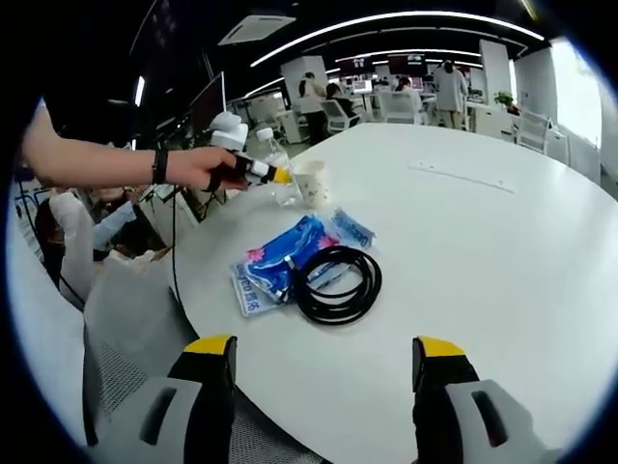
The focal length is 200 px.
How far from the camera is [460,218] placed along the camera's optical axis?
0.293 m

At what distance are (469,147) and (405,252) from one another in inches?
24.05

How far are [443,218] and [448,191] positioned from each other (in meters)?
0.104

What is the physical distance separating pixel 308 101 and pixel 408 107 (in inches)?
59.84

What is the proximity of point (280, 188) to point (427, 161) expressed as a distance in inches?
15.97

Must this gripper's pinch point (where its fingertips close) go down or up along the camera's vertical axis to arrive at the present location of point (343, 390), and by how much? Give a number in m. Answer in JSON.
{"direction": "down", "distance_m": 0.089}

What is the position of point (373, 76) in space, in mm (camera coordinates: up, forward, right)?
(2771, 2498, 897)

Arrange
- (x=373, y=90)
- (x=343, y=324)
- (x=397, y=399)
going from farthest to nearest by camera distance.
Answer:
(x=373, y=90) → (x=343, y=324) → (x=397, y=399)

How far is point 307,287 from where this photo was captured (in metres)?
0.242

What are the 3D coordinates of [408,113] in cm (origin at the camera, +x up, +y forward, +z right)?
(165.2, 205.8, 114.7)

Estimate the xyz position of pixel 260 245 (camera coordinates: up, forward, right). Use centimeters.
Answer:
(-0.5, 36.6, -11.0)

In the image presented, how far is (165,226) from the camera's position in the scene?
1.345 metres

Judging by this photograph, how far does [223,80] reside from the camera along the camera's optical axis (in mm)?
385

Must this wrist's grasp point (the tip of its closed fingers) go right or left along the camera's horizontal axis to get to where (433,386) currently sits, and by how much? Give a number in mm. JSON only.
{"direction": "right", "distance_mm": 34}

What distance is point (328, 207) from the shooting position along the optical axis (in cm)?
40.6

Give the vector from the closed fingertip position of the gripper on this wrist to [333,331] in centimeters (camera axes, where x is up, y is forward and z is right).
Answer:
(-4.5, 8.7, 0.4)

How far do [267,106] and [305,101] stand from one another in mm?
2082

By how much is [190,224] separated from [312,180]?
4.905 feet

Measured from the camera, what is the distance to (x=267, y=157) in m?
0.385

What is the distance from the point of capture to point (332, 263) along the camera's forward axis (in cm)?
27.8

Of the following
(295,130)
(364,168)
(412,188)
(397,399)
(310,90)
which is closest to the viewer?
(397,399)

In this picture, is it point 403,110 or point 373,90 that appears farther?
point 373,90

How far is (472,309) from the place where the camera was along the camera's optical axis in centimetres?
18.0

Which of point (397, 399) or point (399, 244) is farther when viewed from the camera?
point (399, 244)

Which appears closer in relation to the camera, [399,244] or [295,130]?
[399,244]

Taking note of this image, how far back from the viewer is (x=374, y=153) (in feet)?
1.951

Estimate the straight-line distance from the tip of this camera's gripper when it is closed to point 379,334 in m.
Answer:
0.098
